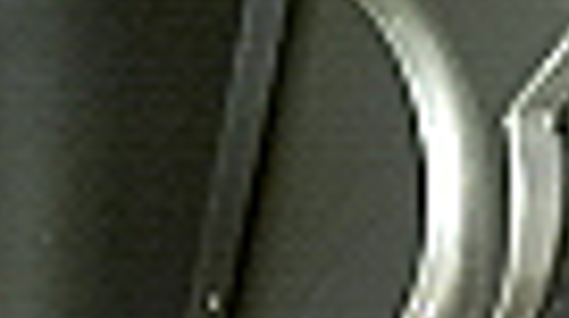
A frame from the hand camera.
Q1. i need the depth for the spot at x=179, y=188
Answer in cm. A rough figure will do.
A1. 17

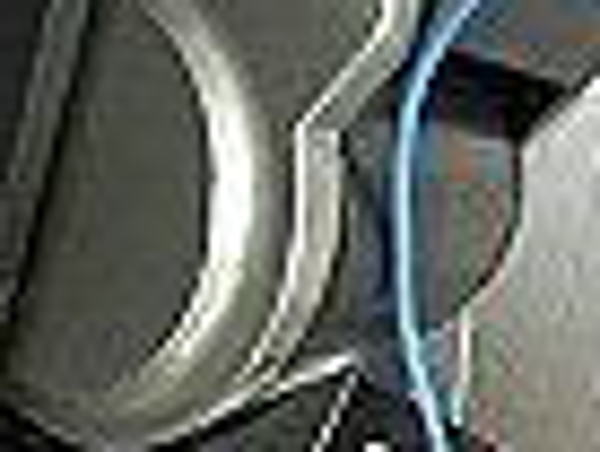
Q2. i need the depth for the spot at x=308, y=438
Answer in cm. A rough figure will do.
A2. 44

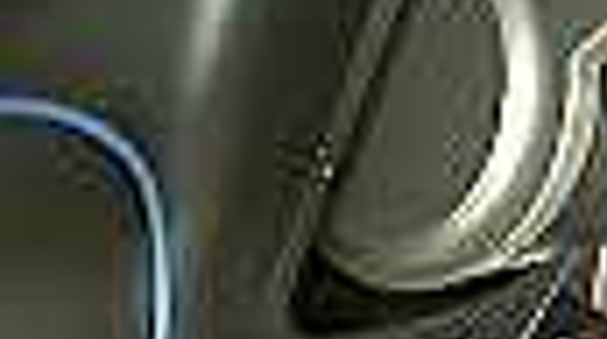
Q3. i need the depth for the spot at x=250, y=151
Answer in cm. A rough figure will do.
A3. 21

